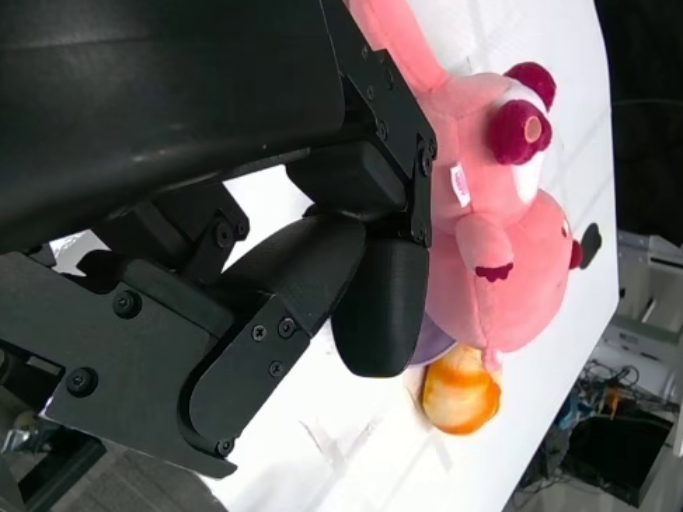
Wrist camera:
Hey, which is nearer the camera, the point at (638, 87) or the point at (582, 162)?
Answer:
point at (582, 162)
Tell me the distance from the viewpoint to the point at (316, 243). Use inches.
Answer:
4.7
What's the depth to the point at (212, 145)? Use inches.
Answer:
2.9
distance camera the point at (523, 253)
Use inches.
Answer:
13.0
